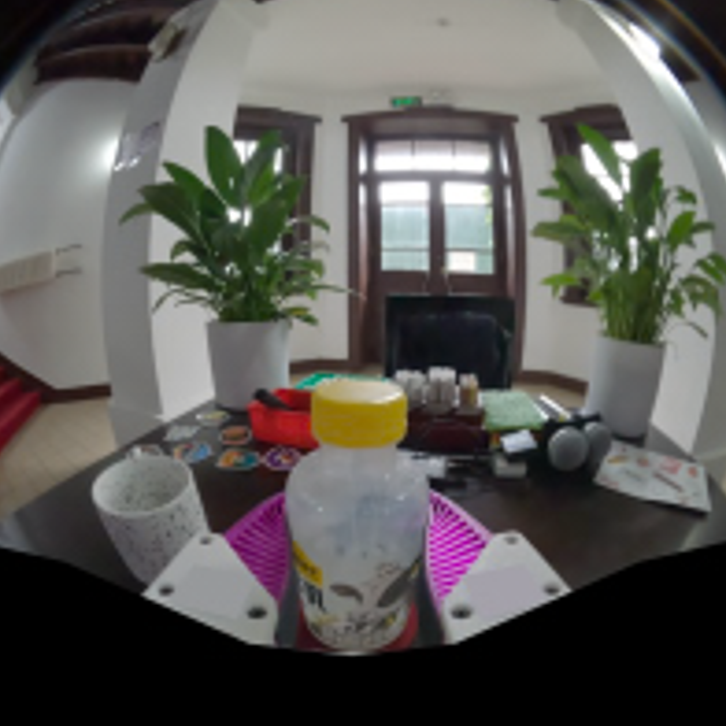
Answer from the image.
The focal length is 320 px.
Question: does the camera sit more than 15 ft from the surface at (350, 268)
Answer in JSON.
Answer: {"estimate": false}

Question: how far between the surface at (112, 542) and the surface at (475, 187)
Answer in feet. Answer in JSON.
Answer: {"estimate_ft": 12.5}

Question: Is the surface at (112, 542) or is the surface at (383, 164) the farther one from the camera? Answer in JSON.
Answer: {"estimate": "surface at (383, 164)"}

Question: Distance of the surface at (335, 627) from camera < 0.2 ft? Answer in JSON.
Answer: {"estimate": false}

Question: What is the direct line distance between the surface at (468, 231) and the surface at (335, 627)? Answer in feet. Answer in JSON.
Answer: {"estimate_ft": 11.9}

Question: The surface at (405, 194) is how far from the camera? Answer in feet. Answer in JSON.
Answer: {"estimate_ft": 10.7}

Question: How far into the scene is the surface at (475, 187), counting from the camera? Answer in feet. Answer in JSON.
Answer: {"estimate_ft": 9.9}

